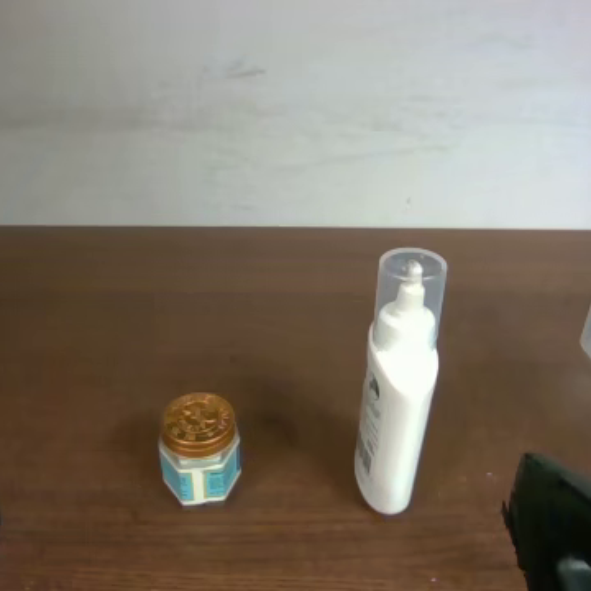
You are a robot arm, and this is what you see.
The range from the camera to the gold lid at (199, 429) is 27.4 cm.
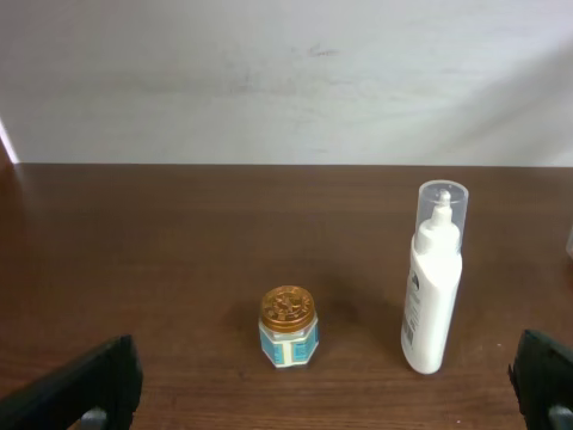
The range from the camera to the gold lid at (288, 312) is 27.3 cm.
